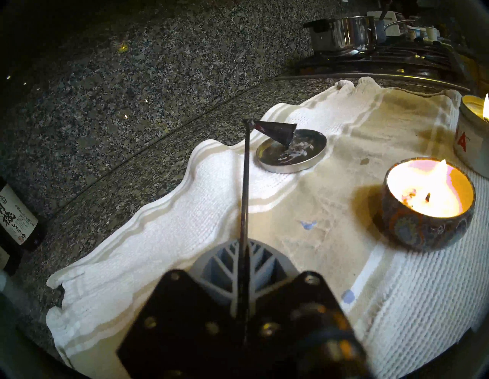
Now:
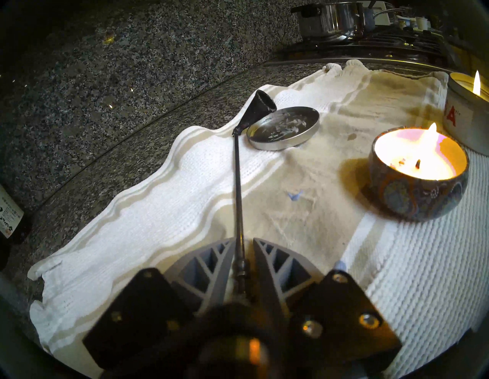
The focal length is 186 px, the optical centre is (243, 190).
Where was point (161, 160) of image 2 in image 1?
[177, 176]
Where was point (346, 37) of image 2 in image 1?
[358, 51]
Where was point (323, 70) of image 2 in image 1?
[335, 87]
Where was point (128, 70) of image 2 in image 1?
[144, 85]
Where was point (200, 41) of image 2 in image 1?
[214, 56]
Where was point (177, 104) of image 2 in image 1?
[191, 117]
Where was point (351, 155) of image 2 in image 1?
[364, 181]
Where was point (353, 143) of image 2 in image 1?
[366, 168]
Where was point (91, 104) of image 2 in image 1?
[108, 117]
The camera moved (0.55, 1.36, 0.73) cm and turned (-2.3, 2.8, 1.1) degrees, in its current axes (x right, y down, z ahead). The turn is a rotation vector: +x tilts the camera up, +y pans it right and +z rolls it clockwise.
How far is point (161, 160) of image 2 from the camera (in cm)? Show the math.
Match in image 1: (177, 176)
Lens distortion: small
Without the rotation = (177, 176) rotated by (2.3, -2.8, -1.1) degrees = (166, 170)
Disparity in y = 170 - 160 = 10 px
Pixels from centre = 170 - 190 = -20 px
Depth = (focal length · move down - pixels from centre · move ahead) / disparity = (186 · 1.36 - (-20) · 0.73) / 10 = (252.96 - (-14.6)) / 10 = 267.56 / 10 = 26.8 cm
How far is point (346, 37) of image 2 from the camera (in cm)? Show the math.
Match in image 1: (358, 51)
Lens distortion: too large to triangulate
Depth ≈ 41.6 cm
